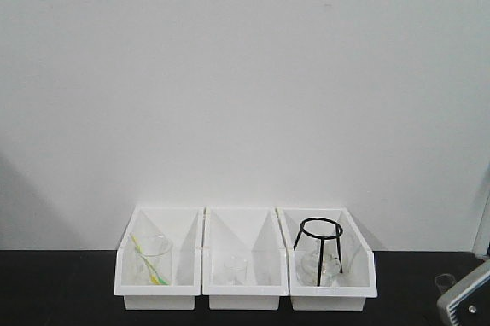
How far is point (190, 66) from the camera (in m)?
0.81
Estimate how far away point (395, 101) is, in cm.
84.8
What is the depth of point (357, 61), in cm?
81.4
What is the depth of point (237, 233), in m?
0.95
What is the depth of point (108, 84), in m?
0.83
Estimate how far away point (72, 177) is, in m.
0.91
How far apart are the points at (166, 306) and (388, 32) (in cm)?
66.5
